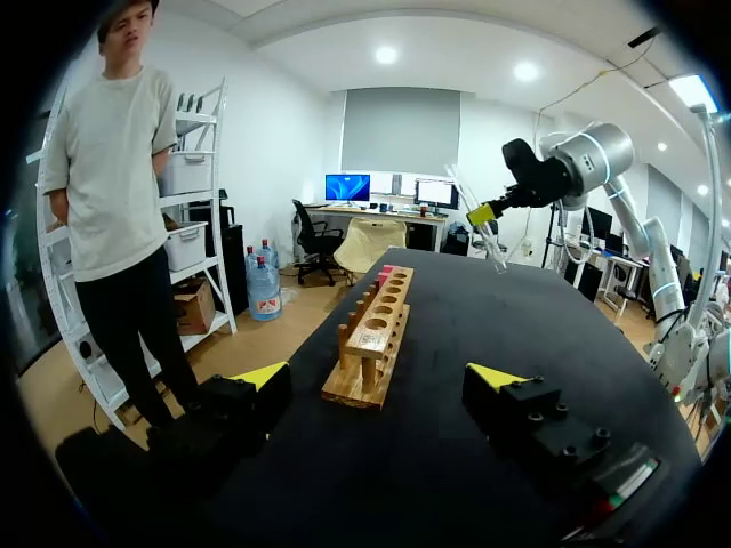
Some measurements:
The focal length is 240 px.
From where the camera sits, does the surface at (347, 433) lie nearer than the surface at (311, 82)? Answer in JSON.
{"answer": true}

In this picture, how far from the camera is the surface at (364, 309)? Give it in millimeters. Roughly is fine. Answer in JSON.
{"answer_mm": 315}

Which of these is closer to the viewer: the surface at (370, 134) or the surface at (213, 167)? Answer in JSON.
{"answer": "surface at (213, 167)"}

